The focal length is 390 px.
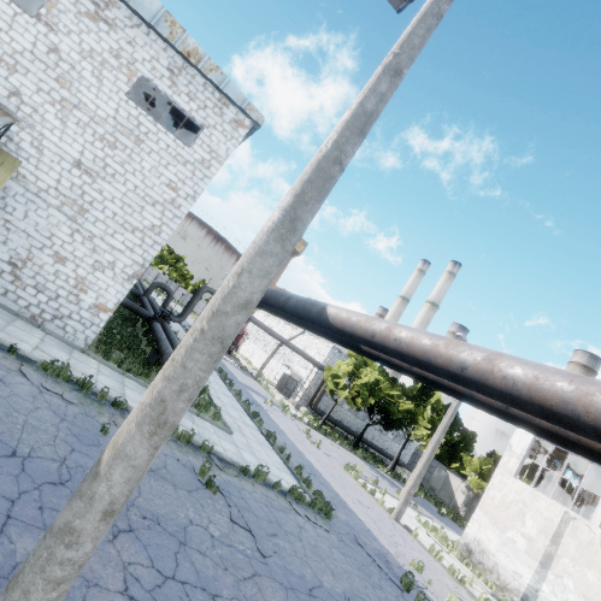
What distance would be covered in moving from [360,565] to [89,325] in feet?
38.8

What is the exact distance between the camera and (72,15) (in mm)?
11995

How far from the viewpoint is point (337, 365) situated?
39038mm

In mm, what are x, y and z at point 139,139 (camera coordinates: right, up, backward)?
(-6023, 6031, -13475)

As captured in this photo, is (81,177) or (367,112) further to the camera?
(81,177)

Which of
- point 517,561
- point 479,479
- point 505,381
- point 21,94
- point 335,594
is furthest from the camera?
point 479,479

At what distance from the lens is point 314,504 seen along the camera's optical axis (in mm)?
14179

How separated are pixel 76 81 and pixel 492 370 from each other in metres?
15.2

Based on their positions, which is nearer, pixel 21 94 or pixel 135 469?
pixel 135 469

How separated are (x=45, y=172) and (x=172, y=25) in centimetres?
711

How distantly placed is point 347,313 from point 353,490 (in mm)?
17363

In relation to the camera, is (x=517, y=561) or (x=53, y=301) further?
(x=517, y=561)

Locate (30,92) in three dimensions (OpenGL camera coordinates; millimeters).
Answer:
(-9112, 7042, -11815)

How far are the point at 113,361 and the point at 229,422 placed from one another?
6077 mm

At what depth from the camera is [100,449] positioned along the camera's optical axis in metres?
8.32

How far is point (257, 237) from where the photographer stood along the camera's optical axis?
3.65 meters

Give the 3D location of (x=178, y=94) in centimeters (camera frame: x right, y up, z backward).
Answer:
(-468, 792, -1385)

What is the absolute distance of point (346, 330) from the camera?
7.55 metres

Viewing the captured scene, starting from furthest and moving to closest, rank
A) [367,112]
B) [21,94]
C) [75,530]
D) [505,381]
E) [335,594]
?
[21,94]
[335,594]
[505,381]
[367,112]
[75,530]

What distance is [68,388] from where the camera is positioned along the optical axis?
993 centimetres

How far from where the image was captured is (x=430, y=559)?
62.2ft

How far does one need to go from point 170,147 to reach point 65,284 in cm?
635

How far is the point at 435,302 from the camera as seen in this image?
65764 millimetres
